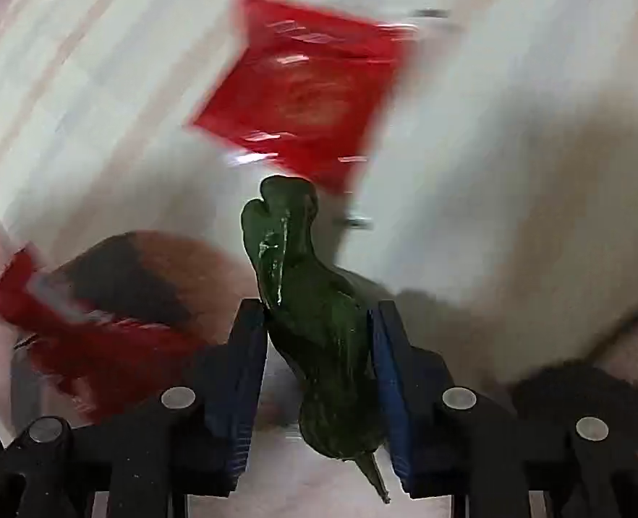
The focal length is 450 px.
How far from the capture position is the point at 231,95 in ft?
0.57

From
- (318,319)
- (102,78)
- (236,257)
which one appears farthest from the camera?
(102,78)

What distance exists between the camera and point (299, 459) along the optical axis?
0.512ft

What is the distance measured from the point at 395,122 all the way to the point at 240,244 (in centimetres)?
7.5

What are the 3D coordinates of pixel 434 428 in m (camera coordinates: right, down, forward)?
(0.021, 0.031, 0.076)

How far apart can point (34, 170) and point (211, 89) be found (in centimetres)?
11.3

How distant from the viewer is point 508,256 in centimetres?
15.0

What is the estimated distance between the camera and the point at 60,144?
0.650 feet

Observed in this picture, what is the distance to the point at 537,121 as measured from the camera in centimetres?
15.1

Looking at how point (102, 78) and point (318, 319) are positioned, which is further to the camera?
point (102, 78)

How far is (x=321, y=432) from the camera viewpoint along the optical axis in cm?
11.3

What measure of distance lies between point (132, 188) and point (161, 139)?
0.03 metres

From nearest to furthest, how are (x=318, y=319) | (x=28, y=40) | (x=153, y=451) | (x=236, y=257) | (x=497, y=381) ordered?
(x=153, y=451) < (x=318, y=319) < (x=497, y=381) < (x=236, y=257) < (x=28, y=40)

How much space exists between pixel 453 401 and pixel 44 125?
0.769 ft

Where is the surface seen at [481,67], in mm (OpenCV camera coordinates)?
(65, -74, 157)

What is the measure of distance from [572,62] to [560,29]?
0.65 inches

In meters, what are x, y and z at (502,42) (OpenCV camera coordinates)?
(0.075, -0.085, 0.156)

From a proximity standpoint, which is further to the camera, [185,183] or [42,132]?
[42,132]

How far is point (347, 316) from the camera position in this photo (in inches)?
4.45

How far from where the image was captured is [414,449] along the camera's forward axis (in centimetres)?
7.2

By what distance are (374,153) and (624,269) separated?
10.6cm

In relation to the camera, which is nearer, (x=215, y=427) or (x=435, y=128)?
(x=215, y=427)

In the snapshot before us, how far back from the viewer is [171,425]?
2.85 inches
